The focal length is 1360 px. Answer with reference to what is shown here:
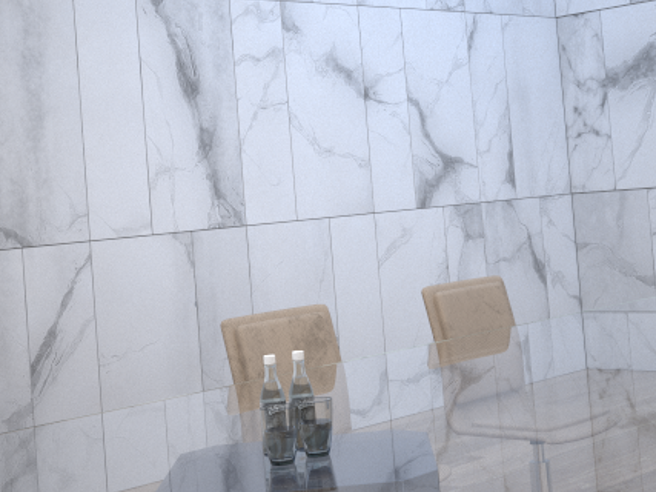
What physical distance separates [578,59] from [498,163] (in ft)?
3.47

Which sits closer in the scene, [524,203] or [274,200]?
[274,200]

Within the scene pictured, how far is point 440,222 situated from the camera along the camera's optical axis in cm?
856

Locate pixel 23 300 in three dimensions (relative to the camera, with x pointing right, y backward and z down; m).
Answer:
(-1.42, -6.51, 0.25)

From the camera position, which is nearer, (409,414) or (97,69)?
(409,414)

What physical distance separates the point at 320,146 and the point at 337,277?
2.49 ft

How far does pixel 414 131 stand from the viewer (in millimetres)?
8414

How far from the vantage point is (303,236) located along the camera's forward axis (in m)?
7.74

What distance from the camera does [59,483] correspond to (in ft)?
9.48

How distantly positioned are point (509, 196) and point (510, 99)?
66 cm

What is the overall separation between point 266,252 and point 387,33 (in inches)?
65.9

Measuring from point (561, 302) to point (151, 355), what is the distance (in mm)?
3465

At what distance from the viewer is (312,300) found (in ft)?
25.5

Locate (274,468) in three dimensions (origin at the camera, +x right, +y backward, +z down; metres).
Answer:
(-0.11, -2.84, 0.45)

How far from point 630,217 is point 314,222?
8.35 feet

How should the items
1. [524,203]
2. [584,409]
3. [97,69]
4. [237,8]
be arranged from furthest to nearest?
[524,203]
[237,8]
[97,69]
[584,409]

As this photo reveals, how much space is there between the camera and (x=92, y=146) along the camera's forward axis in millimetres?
6786

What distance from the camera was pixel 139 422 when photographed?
362 cm

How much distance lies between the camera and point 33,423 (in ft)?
21.4

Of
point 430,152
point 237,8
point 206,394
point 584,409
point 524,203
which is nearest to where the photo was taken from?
point 584,409

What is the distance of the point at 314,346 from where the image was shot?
4811 millimetres

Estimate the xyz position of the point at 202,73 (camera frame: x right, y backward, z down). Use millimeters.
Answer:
(-672, -7270, -924)

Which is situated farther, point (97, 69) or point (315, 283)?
point (315, 283)
